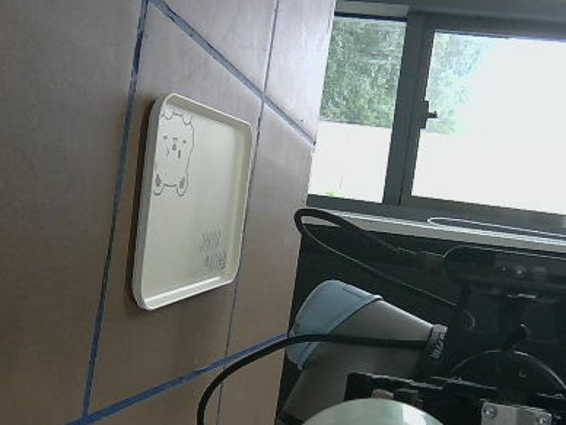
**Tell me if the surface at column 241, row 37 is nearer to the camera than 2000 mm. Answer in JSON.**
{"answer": true}

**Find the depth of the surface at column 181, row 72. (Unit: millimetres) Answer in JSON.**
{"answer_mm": 738}

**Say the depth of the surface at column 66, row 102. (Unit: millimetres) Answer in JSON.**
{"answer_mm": 539}

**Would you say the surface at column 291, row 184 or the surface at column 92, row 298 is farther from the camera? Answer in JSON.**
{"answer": "surface at column 291, row 184"}

